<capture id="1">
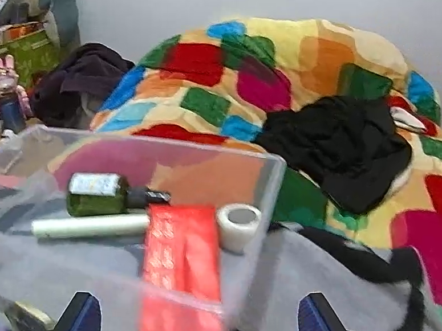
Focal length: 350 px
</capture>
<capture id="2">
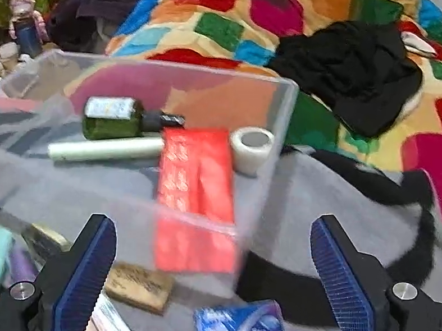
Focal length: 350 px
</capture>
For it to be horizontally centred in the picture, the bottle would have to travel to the right.
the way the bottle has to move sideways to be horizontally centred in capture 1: right.
